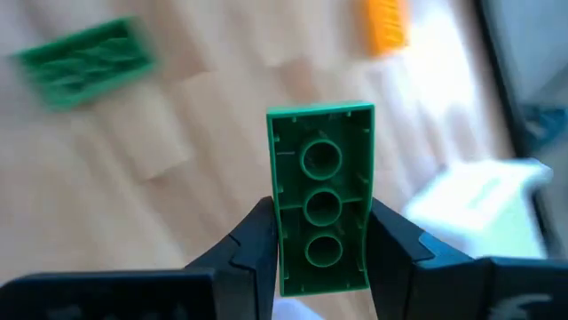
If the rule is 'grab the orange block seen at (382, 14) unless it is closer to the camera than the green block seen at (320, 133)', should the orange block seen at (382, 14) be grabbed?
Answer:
Yes
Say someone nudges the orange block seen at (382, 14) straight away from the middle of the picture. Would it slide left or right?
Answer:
Right
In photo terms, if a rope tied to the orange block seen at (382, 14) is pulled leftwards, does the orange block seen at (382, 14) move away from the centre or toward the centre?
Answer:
Toward the centre
